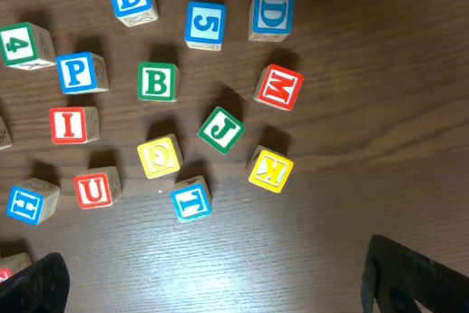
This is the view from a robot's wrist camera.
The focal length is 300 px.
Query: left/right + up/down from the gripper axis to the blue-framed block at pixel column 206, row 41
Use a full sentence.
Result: It's 0.1 inches to the left and 2.4 inches up in the gripper's frame.
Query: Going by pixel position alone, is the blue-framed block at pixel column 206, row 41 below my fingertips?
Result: No.
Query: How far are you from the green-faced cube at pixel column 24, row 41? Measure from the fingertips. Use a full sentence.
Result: From the end effector fingertips to the green-faced cube at pixel column 24, row 41 it is 9.6 inches.
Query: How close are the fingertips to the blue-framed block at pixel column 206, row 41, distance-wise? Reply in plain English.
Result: Straight-line range from the fingertips to the blue-framed block at pixel column 206, row 41: 7.5 inches.
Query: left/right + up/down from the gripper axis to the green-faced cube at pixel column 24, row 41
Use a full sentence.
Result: The gripper should go 5.9 inches to the left and 2.4 inches up.
